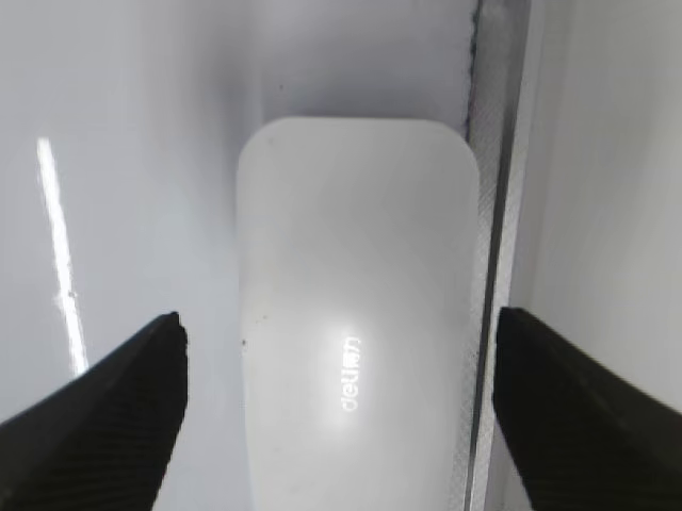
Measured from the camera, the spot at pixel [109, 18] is 158 millimeters away.
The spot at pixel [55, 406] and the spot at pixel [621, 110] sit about 163 millimeters from each other.
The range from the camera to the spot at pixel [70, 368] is 199 millimeters.
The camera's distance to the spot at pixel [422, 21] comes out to 151 millimeters.
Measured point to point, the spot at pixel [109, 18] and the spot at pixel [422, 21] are 93 millimeters apart.
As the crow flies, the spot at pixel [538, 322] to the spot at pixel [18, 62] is 169 millimeters.
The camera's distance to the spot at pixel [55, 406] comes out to 80 millimeters.
